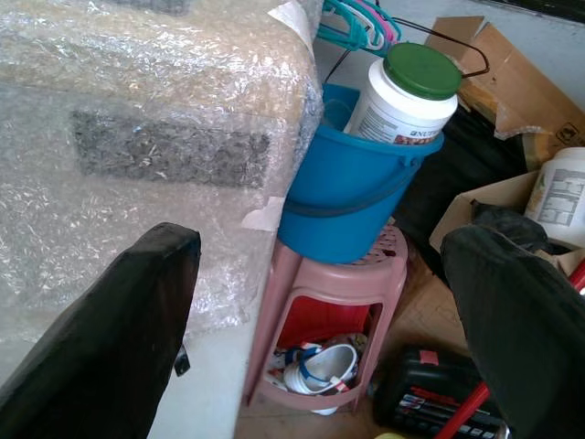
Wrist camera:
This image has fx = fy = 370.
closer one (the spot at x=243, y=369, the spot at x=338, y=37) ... The spot at x=243, y=369.
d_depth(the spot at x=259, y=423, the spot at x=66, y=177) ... 21.4 inches.
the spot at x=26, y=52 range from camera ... 10.5 inches.
